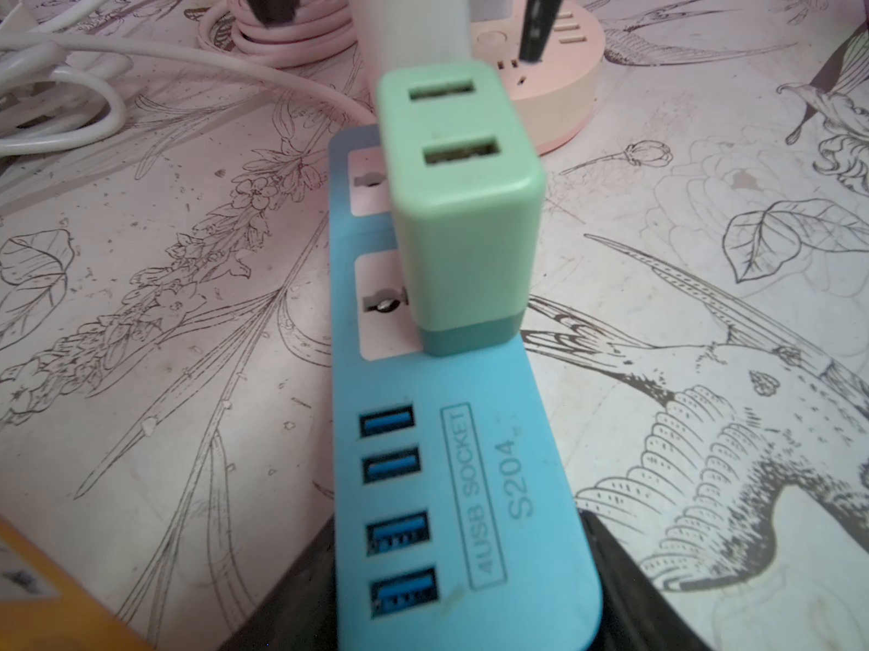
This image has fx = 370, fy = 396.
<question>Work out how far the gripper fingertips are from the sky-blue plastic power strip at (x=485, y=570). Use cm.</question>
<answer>3.5 cm.</answer>
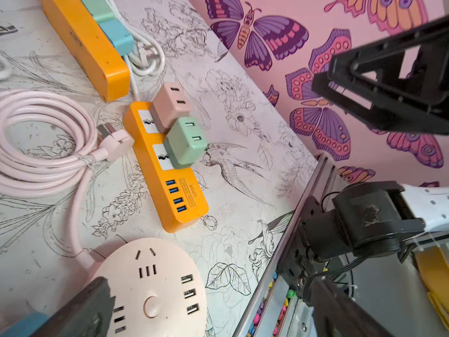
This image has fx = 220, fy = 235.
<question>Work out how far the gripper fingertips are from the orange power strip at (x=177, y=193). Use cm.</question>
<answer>16.2 cm.</answer>
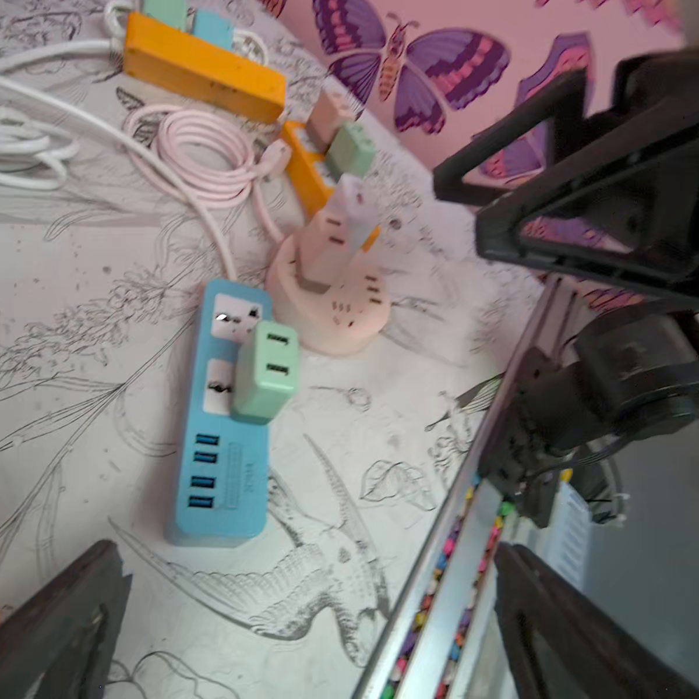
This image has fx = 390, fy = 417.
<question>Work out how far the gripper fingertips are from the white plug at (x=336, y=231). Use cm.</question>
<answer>22.7 cm.</answer>
